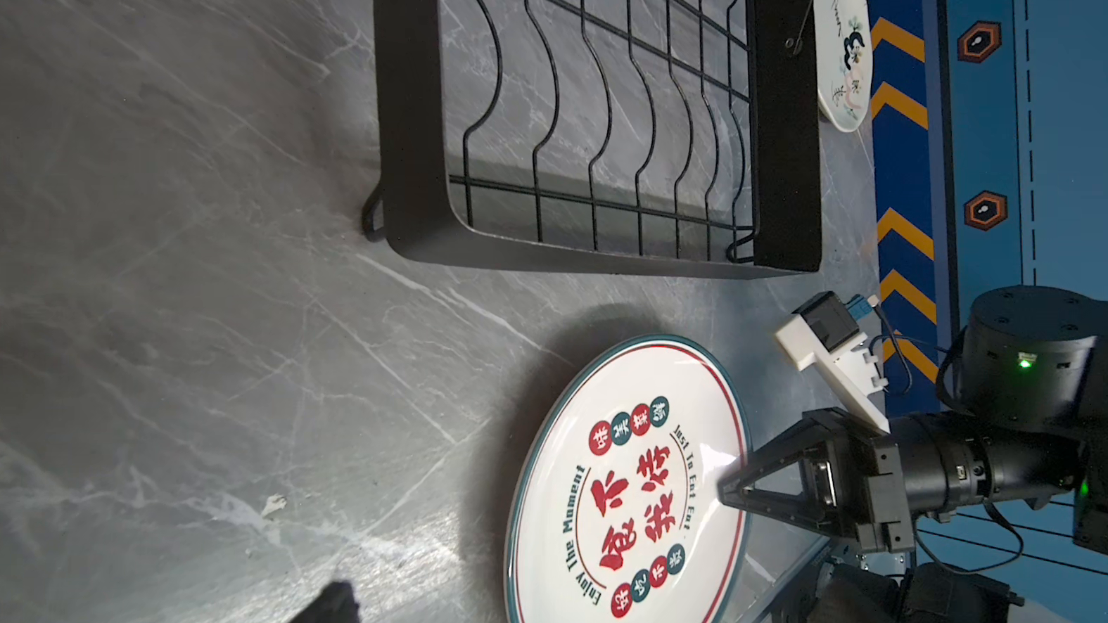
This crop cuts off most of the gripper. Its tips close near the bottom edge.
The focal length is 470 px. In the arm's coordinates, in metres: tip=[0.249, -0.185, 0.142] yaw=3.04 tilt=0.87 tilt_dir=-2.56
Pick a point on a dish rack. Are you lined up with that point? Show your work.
Dish rack: at (601, 120)
Where the gripper would land if lowered vertically: (361, 486)
Gap right in the image ≈ 0.127 m
Gap up in the image ≈ 0.179 m
Image right, in the arm's axes = (cos(yaw), sin(yaw)) = (cos(3.04), sin(3.04)) = (-0.995, 0.101)
Image up, in the arm's axes = (-sin(yaw), cos(yaw)) = (-0.101, -0.995)
Move = gap right · image right + gap up · image up = 0.127 · (-0.995, 0.101) + 0.179 · (-0.101, -0.995) = (-0.144, -0.165) m
New position = tip + move = (0.249, -0.185) + (-0.144, -0.165) = (0.105, -0.350) m
Length of the move = √((-0.144)² + (-0.165)²) = 0.219 m
Lined up (within 0.02 m)? 0.219 ≥ 0.02, so no
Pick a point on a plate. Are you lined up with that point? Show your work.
Plate: at (624, 548)
Where the gripper would land if lowered vertically: (361, 486)
Gap right in the image ≈ 0.148 m
Gap up in the image ≈ -0.058 m
Image right, in the arm's axes = (cos(yaw), sin(yaw)) = (cos(3.04), sin(3.04)) = (-0.995, 0.101)
Image up, in the arm's axes = (-sin(yaw), cos(yaw)) = (-0.101, -0.995)
Move = gap right · image right + gap up · image up = 0.148 · (-0.995, 0.101) + (-0.058) · (-0.101, -0.995) = (-0.141, 0.073) m
New position = tip + move = (0.249, -0.185) + (-0.141, 0.073) = (0.108, -0.112) m
Length of the move = √((-0.141)² + 0.073²) = 0.159 m
Lined up (within 0.02 m)? 0.159 ≥ 0.02, so no
